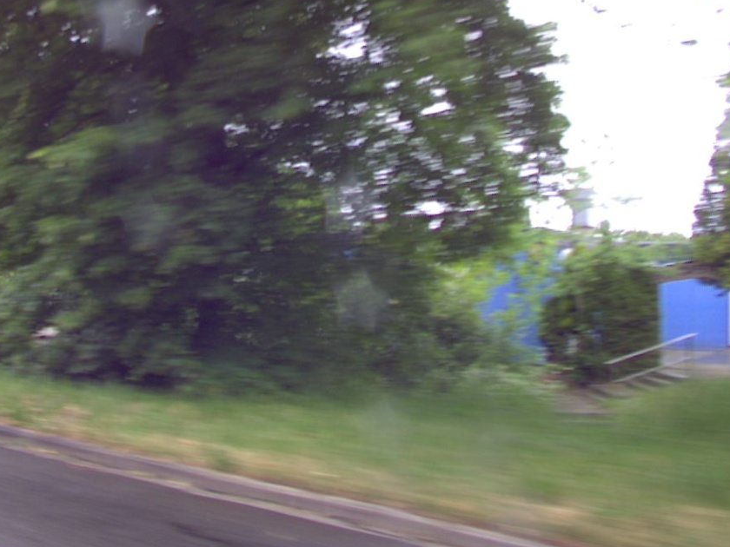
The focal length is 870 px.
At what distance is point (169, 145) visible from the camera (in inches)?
342

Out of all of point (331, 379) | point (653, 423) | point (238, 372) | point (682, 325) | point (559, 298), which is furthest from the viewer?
point (682, 325)

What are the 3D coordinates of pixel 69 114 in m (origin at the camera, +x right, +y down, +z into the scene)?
(-4.31, -2.28, 12.18)

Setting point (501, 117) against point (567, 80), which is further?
point (501, 117)

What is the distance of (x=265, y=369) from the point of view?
9193 mm

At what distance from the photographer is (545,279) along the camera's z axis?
838 inches

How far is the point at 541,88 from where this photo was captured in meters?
11.5

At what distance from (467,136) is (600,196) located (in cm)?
1237

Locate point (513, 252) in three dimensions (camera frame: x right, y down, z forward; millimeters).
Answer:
(2235, -333, 13934)

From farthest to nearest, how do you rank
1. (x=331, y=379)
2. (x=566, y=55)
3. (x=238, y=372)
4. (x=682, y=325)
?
(x=682, y=325), (x=566, y=55), (x=331, y=379), (x=238, y=372)

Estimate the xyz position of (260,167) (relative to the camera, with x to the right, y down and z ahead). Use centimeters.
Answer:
(-138, -136, 1132)

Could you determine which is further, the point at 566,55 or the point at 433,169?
the point at 433,169

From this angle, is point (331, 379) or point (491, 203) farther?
point (491, 203)

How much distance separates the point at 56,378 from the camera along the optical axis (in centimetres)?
977

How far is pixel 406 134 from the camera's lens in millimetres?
15437

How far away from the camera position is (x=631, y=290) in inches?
956

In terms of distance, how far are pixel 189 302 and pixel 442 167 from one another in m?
6.76

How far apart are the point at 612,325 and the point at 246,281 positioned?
16.7 metres

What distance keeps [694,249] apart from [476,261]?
485 inches

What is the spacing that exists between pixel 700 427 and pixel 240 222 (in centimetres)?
1378

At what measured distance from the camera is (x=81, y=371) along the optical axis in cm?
995

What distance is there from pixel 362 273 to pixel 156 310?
90.1 inches

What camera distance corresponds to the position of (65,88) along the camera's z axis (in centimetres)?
1109
